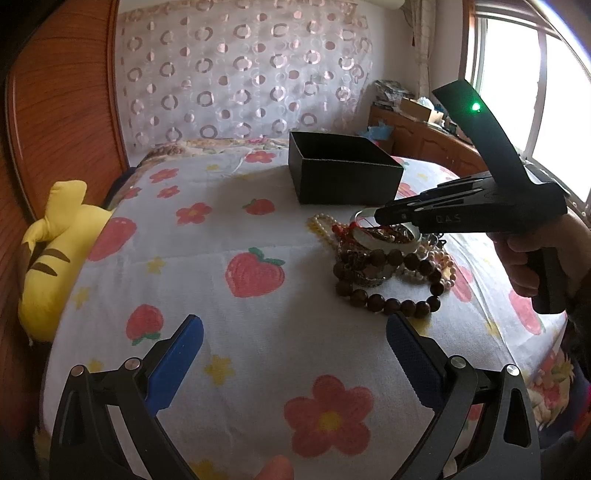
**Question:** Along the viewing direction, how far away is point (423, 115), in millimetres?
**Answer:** Looks like 1357 millimetres.

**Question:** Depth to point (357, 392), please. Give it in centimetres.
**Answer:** About 11.8 centimetres from the camera.

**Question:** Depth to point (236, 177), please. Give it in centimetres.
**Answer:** It's roughly 31.1 centimetres from the lens.

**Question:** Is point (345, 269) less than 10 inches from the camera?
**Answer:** Yes.

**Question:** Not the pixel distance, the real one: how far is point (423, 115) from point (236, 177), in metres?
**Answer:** approx 1.806 metres

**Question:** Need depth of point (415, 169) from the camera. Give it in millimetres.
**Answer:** Somewhere near 411 millimetres.

